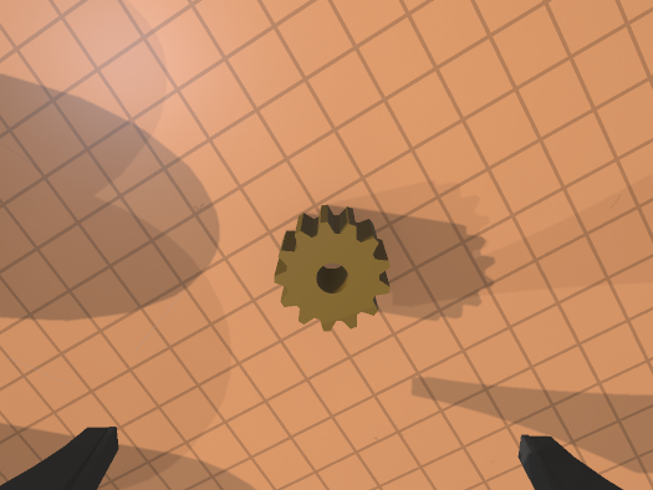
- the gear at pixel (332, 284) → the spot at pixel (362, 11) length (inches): 2.2
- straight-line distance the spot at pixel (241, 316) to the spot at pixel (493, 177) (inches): 2.6
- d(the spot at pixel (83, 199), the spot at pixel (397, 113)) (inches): 2.9
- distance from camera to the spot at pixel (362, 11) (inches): 4.6
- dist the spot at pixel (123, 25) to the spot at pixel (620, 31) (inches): 4.0
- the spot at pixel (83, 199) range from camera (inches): 5.1
